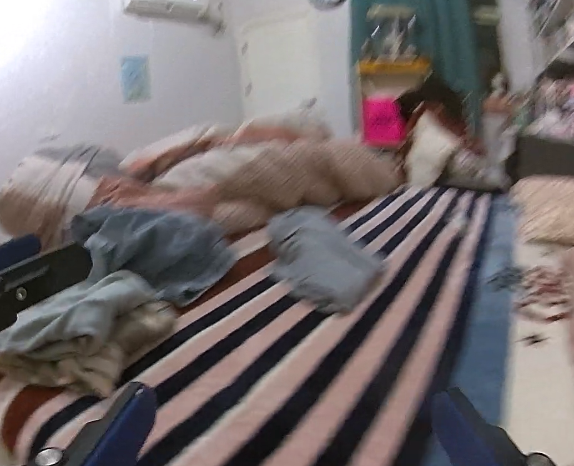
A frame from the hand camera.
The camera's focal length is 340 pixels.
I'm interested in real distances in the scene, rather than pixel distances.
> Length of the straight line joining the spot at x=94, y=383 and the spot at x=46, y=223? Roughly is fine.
Approx. 19 inches
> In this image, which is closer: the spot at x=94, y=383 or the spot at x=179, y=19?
The spot at x=94, y=383
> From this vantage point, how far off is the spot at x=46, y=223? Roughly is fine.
Approx. 25 inches
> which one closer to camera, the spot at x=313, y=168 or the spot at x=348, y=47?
The spot at x=313, y=168
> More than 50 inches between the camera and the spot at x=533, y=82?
Yes
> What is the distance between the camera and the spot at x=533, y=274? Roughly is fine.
Approx. 21 inches
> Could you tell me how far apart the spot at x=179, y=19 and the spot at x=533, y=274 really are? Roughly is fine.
Approx. 134 inches
